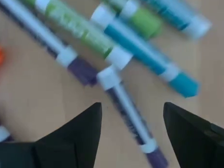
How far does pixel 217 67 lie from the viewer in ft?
0.539

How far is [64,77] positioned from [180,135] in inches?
4.48

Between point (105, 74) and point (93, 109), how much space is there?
0.052m

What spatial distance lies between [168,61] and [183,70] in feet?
0.085

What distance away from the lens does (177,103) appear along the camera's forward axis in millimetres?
166

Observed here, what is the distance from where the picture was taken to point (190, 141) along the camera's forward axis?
2.96 inches

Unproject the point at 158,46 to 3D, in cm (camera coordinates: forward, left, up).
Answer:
(15.7, -4.7, 3.8)

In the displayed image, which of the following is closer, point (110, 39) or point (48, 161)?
point (48, 161)

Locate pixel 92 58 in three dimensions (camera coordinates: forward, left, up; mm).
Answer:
(154, 19, 25)

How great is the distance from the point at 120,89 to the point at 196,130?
3.26 inches

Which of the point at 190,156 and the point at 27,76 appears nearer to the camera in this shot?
the point at 190,156

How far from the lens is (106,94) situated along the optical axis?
0.523 feet

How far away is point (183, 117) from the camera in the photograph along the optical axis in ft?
0.269

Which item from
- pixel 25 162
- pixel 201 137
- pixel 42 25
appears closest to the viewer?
pixel 25 162

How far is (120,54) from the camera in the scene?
143 millimetres

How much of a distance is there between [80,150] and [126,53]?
9.6 centimetres

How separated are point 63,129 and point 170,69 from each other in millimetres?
116

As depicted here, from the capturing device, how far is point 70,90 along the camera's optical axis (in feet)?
0.513

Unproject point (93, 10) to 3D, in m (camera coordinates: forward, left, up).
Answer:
(0.148, 0.017, 0.069)

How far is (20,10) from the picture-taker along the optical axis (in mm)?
132

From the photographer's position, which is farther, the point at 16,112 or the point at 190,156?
the point at 16,112

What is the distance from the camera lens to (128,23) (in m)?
0.142

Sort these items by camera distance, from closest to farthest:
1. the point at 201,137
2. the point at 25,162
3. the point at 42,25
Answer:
the point at 25,162 < the point at 201,137 < the point at 42,25
